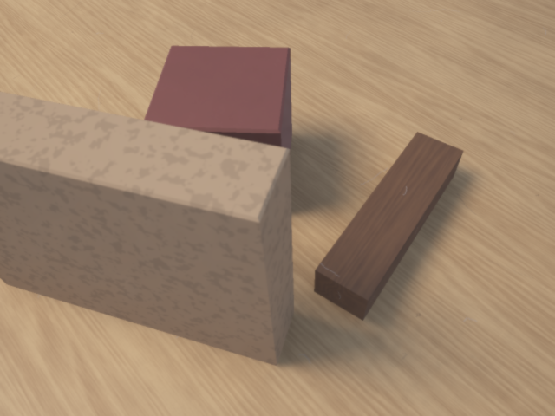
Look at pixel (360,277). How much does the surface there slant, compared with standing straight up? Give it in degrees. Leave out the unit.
90
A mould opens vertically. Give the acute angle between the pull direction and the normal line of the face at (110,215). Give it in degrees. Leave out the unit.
90
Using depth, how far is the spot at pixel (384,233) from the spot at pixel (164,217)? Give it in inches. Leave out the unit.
4.7
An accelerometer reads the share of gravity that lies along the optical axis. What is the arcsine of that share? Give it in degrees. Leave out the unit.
53
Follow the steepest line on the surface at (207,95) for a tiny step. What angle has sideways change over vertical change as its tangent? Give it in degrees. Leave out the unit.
90
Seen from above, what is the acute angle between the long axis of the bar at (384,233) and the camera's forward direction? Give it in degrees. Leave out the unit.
38
